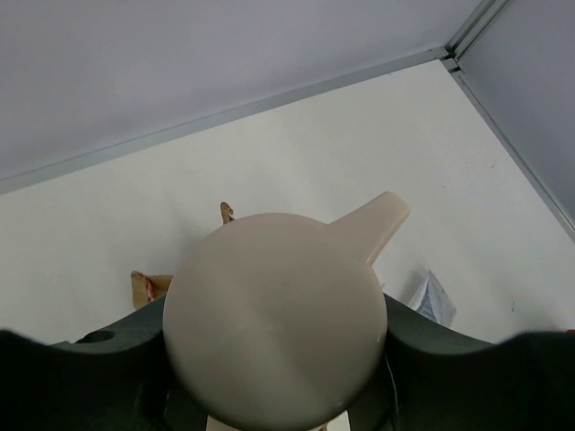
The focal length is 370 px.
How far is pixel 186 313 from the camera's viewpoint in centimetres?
8.0

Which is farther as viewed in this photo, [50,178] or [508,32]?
[508,32]

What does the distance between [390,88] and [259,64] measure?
0.803 feet

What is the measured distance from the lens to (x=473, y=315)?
19.36 inches

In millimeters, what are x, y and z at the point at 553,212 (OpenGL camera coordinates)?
(446, 6, -620)

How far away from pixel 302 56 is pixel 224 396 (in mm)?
512

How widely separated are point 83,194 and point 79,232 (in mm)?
46

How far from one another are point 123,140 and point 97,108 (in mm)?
68

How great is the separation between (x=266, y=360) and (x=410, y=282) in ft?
1.470

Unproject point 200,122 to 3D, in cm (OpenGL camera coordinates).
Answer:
(-11.9, 12.7, -51.0)

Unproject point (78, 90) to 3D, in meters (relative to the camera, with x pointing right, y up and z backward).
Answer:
(-0.211, 0.127, -0.372)

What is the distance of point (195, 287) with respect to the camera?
83mm

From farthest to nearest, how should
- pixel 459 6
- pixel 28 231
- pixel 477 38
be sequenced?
1. pixel 477 38
2. pixel 459 6
3. pixel 28 231

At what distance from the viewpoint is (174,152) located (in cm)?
48.0

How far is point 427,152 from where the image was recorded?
580mm

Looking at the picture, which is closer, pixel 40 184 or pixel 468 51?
pixel 40 184

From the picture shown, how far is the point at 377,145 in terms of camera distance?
0.562 m

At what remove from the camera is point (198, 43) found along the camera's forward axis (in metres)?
0.400

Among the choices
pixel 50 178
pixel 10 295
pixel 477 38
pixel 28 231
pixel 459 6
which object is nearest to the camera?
pixel 10 295

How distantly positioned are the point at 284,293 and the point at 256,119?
0.475 metres

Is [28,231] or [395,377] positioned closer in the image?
[395,377]

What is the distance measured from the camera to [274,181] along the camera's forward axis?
498 mm

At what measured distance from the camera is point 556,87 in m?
0.606
